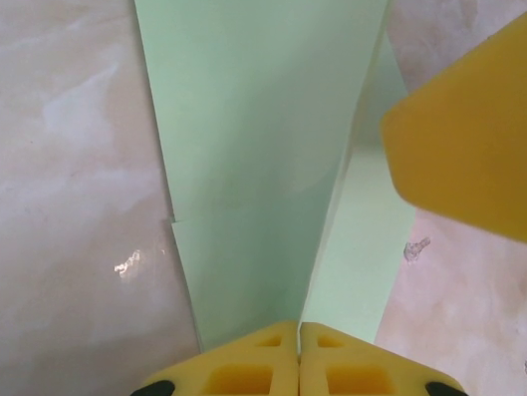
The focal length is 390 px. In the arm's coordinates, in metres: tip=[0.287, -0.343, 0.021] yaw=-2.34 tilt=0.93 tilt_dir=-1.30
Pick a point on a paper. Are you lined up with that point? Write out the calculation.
Paper: at (260, 42)
Going straight down, the gripper lands at: (285, 340)
Error right in the picture ≈ -0.011 m
Error up in the picture ≈ 0.085 m
Picture right, in the arm's axes = (cos(yaw), sin(yaw)) = (cos(-2.34), sin(-2.34)) = (-0.696, -0.718)
Picture up, in the arm's axes = (-sin(yaw), cos(yaw)) = (0.718, -0.696)
Move = error right × picture right + error up × picture up = -0.011 × (-0.696, -0.718) + 0.085 × (0.718, -0.696) = (0.069, -0.051) m
Goal = tip + move = (0.287, -0.343) + (0.069, -0.051) = (0.356, -0.394) m
Length of the move = √(0.069² + (-0.051)²) = 0.086 m
Lined up (within 0.02 m)? 0.086 ≥ 0.02, so no
